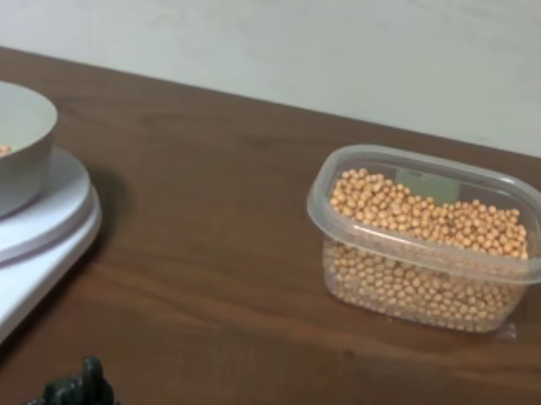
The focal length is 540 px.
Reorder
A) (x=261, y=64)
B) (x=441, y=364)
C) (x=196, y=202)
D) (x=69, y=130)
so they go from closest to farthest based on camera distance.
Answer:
(x=441, y=364) < (x=196, y=202) < (x=69, y=130) < (x=261, y=64)

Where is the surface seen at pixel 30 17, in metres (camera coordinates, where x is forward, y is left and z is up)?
(0.656, 0.258, 0.204)

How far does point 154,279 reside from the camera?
0.367m

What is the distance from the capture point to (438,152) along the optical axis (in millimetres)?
561

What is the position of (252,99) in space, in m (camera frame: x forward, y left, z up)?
(0.632, 0.017, 0.117)

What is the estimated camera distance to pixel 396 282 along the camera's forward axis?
0.322 metres

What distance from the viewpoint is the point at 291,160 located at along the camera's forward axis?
1.695 feet

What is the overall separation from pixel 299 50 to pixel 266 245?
274mm

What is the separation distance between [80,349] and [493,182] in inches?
11.19

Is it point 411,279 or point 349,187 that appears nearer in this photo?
point 411,279

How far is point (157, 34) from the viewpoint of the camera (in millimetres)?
626

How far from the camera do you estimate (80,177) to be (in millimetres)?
388

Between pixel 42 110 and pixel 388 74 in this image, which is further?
pixel 388 74

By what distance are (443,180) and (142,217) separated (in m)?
0.223

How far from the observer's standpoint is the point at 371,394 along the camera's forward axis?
0.968 ft

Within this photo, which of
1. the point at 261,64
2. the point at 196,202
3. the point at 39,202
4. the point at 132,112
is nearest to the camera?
the point at 39,202

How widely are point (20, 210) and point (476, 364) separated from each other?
28.9 centimetres

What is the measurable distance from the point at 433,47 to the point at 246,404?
0.417 m

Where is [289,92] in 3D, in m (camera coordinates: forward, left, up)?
(0.619, -0.024, 0.124)

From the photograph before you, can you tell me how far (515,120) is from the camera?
0.564 metres

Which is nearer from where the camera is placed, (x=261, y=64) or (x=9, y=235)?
(x=9, y=235)

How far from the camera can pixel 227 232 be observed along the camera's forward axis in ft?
1.360

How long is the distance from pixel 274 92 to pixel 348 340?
36.5 cm
